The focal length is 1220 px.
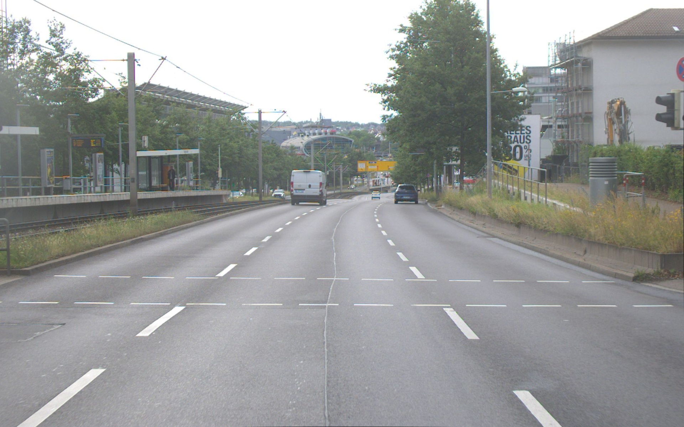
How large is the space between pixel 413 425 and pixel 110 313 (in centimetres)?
716

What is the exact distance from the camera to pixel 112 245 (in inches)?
1036

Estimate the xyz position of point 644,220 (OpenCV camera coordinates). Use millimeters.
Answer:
(6280, 240, 25165)

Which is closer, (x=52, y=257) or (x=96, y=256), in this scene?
(x=52, y=257)

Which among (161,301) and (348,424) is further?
(161,301)

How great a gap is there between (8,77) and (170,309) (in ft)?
225

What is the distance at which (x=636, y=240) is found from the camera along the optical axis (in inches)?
856

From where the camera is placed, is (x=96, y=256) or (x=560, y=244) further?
(x=560, y=244)

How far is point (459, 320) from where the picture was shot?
13.6 meters

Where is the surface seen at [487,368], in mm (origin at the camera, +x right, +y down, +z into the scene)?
(1227, 1315, 10114)

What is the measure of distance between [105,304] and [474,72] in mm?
56852

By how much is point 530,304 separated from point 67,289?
640 cm

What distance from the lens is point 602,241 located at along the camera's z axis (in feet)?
80.3

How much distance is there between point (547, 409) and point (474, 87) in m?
61.4

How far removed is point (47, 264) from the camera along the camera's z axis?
20580 millimetres

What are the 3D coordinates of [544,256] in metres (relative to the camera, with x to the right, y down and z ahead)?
(4.34, 1.00, 25.87)

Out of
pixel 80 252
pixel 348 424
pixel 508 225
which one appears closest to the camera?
pixel 348 424

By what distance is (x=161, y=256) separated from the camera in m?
24.4

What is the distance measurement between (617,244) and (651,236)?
2171 mm

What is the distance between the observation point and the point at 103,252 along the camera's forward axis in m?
24.7

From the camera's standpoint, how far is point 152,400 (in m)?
8.59

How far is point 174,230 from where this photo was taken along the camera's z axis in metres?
34.6

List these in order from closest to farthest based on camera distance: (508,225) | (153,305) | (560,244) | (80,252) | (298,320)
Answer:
1. (298,320)
2. (153,305)
3. (80,252)
4. (560,244)
5. (508,225)
